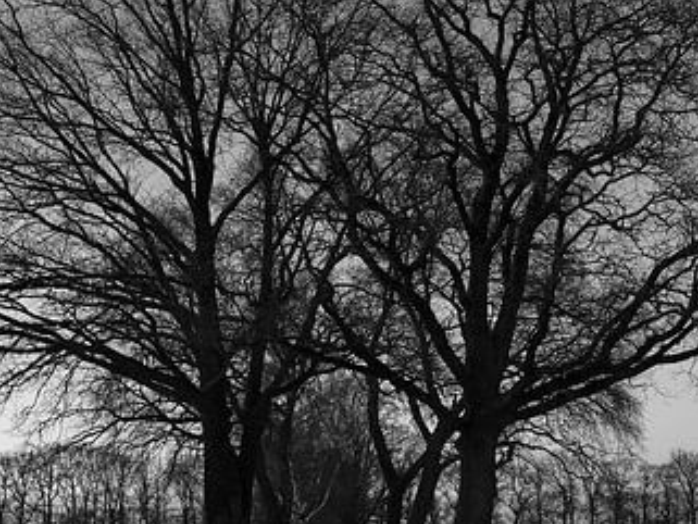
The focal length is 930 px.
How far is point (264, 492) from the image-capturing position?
98.4 feet

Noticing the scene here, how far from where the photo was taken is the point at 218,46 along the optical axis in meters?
18.3

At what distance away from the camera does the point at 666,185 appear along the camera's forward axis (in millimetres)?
15497

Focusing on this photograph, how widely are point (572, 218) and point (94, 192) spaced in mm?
8640

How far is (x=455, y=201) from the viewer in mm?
16024

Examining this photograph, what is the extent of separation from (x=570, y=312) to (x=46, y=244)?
9471 millimetres

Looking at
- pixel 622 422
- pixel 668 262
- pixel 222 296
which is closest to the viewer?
pixel 668 262

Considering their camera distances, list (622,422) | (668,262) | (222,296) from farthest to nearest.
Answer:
(622,422) > (222,296) > (668,262)

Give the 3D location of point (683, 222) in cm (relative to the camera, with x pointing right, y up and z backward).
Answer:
(532, 59, -1516)

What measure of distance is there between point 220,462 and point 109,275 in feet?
14.2

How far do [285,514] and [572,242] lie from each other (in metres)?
24.3

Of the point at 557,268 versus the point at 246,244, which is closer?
the point at 557,268

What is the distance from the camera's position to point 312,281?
18.8 m

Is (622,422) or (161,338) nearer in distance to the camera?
(161,338)

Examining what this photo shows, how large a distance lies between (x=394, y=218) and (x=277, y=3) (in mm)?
5308

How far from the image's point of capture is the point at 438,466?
28.3 meters

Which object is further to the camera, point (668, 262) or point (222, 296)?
point (222, 296)

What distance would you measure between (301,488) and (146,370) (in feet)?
110

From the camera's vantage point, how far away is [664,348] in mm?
14955

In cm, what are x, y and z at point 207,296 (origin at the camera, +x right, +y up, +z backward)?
(-246, -62, -1619)

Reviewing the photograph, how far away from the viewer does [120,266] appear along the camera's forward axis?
55.2 ft

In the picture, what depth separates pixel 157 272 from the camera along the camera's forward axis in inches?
654

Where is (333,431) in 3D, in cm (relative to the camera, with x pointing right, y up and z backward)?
(-75, -819, -4429)
